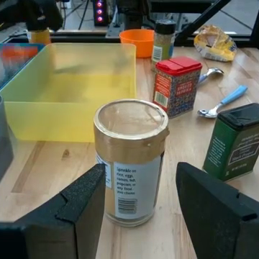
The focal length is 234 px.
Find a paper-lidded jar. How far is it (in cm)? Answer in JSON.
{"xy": [129, 162], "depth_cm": 17.4}
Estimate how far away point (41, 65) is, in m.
0.450
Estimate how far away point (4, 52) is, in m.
0.472
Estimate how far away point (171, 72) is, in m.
0.337
